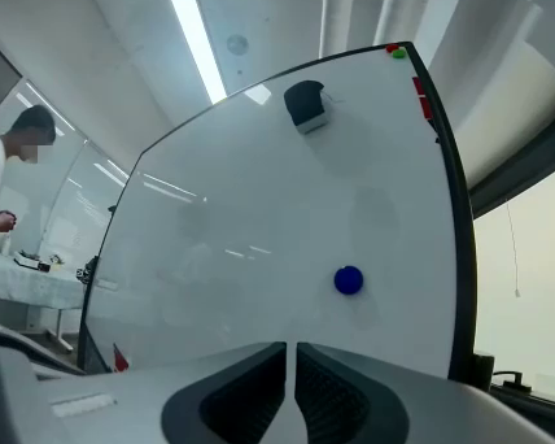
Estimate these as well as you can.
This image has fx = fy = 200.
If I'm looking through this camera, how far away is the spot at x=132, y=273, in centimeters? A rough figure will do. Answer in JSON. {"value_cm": 45}
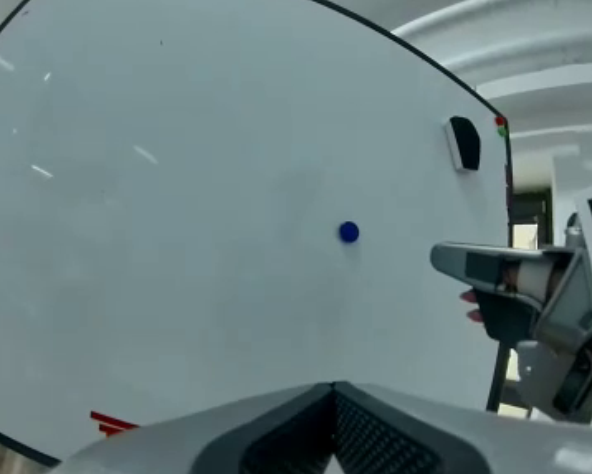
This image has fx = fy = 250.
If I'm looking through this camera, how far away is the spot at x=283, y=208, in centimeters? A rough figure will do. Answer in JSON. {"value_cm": 33}
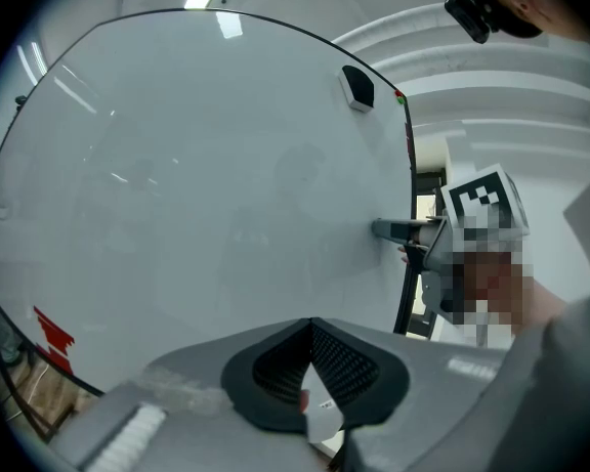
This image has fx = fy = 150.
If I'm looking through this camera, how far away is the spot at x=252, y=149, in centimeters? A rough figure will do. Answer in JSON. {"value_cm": 18}
